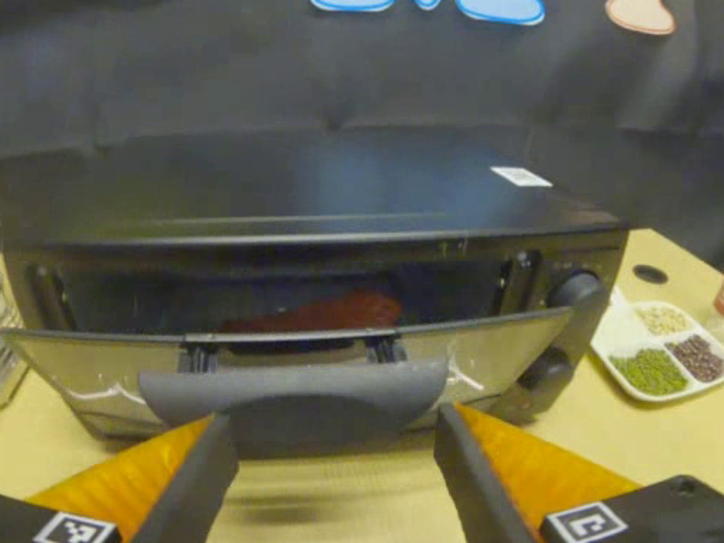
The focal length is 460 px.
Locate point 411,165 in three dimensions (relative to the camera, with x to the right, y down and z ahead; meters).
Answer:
(0.038, -0.090, 0.330)

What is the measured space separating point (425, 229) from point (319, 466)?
216mm

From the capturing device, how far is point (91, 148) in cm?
49.5

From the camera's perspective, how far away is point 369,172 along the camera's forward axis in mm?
308

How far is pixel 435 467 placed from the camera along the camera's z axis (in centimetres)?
30.9

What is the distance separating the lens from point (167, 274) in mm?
209

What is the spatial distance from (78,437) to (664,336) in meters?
0.58

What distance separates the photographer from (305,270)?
213mm

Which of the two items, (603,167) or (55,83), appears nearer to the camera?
(55,83)

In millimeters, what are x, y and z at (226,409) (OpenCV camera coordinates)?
(-48, 59, 154)

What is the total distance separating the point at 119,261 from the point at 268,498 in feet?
0.69

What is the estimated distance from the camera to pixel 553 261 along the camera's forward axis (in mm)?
241

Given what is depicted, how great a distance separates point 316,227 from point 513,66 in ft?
1.78

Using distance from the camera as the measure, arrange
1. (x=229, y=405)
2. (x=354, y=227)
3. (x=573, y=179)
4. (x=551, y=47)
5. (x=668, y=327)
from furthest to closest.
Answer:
1. (x=573, y=179)
2. (x=551, y=47)
3. (x=668, y=327)
4. (x=354, y=227)
5. (x=229, y=405)

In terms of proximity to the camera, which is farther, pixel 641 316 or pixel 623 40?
pixel 623 40

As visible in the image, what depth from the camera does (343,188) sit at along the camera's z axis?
10.88 inches

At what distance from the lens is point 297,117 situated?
552 millimetres

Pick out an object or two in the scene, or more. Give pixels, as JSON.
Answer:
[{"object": "half-raised oven", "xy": [321, 289]}]
